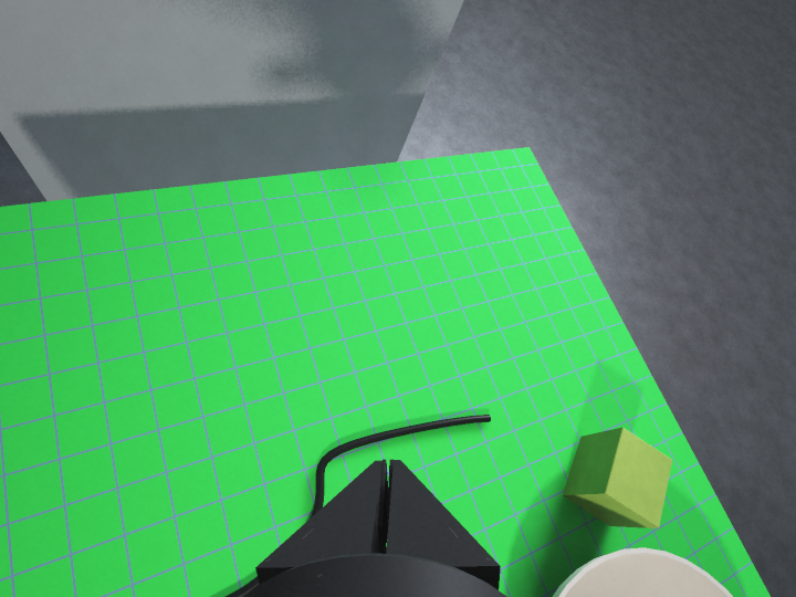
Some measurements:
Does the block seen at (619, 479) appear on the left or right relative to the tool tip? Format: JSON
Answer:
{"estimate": "right"}
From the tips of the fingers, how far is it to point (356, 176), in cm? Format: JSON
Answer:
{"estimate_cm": 33}
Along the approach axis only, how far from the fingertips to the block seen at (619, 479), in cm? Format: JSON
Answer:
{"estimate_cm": 13}
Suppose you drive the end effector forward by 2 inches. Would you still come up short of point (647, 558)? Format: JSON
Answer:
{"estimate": true}
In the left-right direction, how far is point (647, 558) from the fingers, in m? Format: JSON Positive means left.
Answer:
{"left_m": -0.18}
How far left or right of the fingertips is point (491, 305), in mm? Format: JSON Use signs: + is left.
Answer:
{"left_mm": -83}
